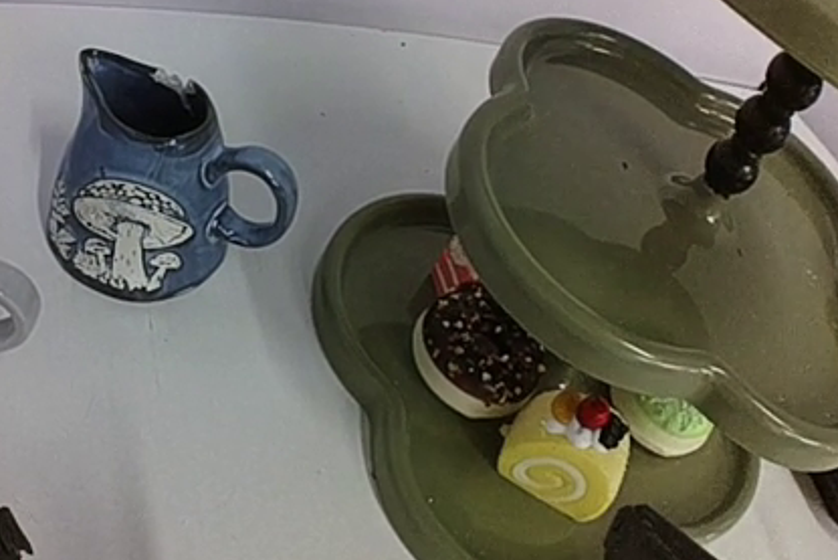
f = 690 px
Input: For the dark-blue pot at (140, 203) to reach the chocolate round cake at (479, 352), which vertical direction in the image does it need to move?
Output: down
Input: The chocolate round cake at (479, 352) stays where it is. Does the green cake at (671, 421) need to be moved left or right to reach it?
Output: left
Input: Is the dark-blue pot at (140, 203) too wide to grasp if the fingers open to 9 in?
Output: No.
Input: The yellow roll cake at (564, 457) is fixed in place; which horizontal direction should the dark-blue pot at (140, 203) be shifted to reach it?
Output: right
